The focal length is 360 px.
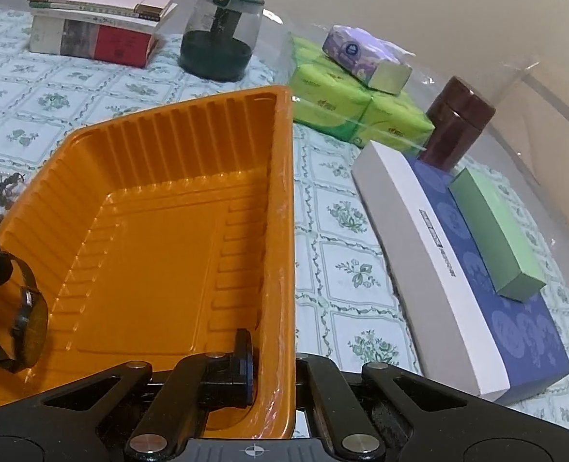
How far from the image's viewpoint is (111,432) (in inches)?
2.30

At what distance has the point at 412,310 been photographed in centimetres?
34.9

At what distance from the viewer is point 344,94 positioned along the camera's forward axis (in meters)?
0.524

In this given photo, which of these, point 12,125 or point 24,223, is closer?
point 24,223

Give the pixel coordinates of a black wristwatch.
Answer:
(13, 319)

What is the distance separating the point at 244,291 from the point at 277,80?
51.8cm

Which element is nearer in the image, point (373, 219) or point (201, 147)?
point (201, 147)

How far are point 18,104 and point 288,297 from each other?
439 millimetres

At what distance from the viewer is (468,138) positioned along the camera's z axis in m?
0.615

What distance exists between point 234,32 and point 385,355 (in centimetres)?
51.4

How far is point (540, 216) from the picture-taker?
91.8cm

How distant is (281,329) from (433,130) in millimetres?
568

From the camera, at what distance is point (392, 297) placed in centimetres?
36.9

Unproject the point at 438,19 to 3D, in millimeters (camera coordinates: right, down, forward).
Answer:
(647, -868, 1207)

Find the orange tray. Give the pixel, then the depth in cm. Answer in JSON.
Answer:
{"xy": [177, 227], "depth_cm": 24.1}

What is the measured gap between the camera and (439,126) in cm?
61.9

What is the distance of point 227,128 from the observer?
10.49 inches

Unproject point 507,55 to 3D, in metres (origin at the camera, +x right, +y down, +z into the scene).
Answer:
(1.028, -0.807, 1.283)
